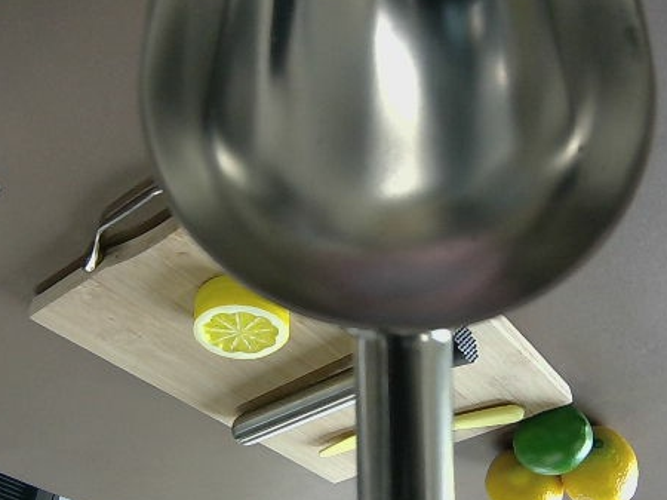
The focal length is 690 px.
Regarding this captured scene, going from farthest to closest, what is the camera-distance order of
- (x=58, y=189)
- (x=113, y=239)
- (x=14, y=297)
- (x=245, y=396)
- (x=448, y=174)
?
(x=245, y=396)
(x=14, y=297)
(x=113, y=239)
(x=58, y=189)
(x=448, y=174)

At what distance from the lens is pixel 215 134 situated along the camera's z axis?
0.314 ft

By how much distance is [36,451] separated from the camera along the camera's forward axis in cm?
61.1

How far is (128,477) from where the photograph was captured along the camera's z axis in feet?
2.141

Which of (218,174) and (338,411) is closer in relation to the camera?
(218,174)

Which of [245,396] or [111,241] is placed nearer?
[111,241]

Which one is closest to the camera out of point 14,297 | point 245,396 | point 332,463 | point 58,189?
point 58,189

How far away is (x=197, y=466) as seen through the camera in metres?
0.640

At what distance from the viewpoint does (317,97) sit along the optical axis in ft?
0.290

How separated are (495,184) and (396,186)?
0.014 m

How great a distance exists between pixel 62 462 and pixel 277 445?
0.688 ft

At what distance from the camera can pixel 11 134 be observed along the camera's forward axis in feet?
1.181

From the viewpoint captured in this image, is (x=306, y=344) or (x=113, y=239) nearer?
(x=113, y=239)

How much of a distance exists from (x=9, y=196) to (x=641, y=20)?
1.212ft

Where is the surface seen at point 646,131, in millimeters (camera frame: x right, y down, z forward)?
(47, -18, 103)

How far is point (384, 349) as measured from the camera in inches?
3.94

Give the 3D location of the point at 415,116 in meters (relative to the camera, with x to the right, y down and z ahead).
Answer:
(0.010, -0.017, 0.088)

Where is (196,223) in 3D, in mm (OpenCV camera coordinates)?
(-21, -4, 104)

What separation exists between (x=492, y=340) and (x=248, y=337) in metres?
0.169

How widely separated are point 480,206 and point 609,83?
0.084 feet

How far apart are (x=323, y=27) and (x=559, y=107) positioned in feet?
0.109

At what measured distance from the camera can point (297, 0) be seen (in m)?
0.087

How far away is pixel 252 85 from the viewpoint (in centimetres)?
9.2
